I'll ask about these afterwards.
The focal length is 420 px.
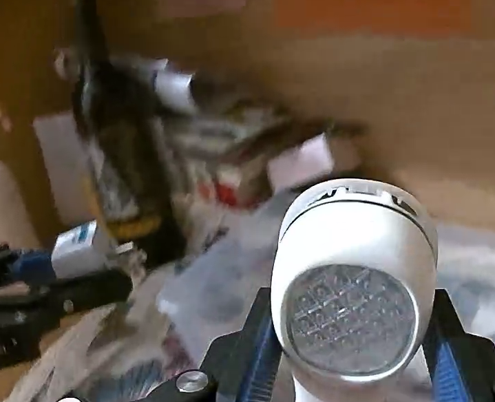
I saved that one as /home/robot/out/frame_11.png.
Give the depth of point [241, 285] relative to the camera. 39.7 centimeters
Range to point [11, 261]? 22.6 centimeters
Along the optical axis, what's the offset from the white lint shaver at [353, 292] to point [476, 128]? 26.5 centimeters
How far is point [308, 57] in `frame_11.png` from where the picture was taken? 43.4 centimeters
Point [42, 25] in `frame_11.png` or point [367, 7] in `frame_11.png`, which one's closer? Point [367, 7] in `frame_11.png`
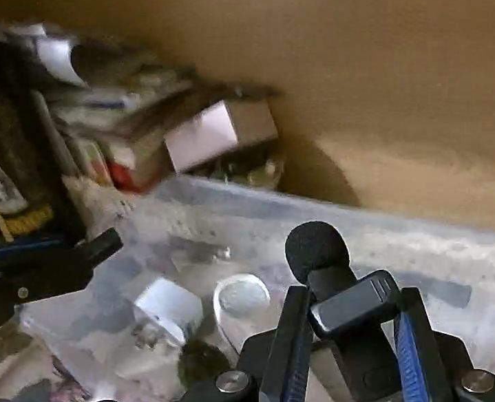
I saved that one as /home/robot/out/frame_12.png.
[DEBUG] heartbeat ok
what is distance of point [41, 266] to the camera 17.2 centimeters
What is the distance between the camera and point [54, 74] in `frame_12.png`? 33.6 centimeters
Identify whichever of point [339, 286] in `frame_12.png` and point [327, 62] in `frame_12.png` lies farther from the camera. Point [327, 62] in `frame_12.png`
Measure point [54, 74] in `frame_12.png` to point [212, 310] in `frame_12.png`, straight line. 23.9 centimeters
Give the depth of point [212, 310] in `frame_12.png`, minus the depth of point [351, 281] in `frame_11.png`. 21.0 centimeters
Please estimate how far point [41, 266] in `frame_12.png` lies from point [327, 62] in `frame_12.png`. 26.8 centimeters
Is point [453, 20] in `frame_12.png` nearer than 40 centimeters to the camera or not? Yes
